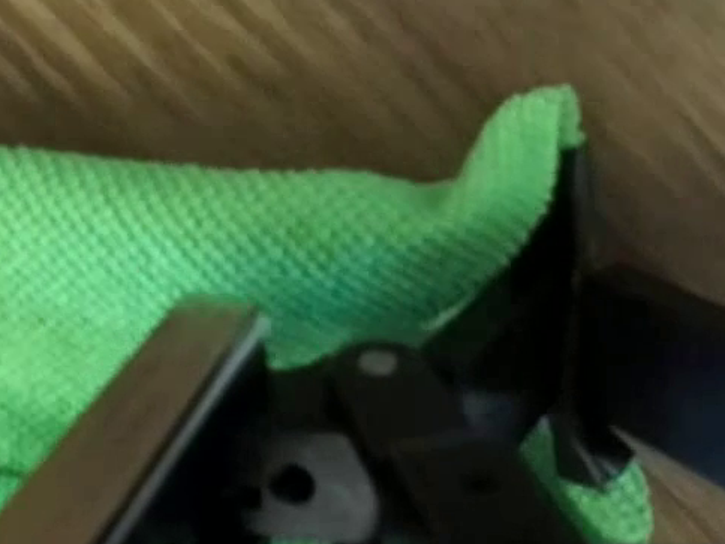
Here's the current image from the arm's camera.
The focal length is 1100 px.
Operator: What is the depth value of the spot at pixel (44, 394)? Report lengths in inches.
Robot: 6.4 in.
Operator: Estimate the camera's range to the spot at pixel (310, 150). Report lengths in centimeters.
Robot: 16.1 cm.
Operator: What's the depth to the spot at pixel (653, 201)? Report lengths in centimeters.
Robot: 16.2 cm.
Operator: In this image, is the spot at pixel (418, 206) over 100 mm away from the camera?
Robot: Yes.
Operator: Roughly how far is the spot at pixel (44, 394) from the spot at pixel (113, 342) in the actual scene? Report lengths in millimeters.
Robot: 14 mm.
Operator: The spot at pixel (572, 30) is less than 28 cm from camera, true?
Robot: Yes.
